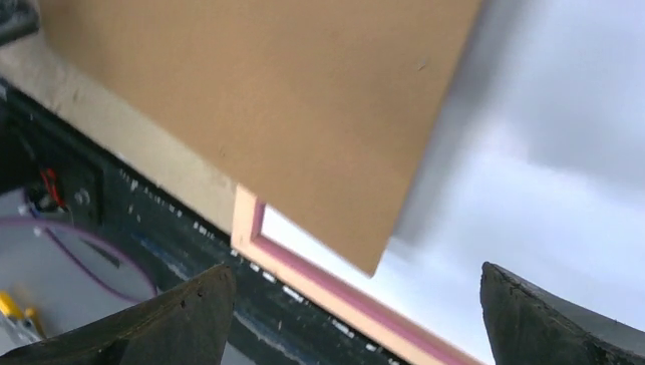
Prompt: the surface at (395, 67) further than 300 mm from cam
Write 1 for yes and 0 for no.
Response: 0

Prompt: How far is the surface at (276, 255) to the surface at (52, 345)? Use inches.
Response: About 8.0 in.

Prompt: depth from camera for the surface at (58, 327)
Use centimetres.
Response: About 64.4 cm.

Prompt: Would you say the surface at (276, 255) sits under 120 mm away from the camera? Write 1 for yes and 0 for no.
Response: 0

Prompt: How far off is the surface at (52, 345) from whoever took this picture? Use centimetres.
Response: About 7.9 cm.

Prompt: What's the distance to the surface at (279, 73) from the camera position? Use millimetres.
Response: About 223 mm.

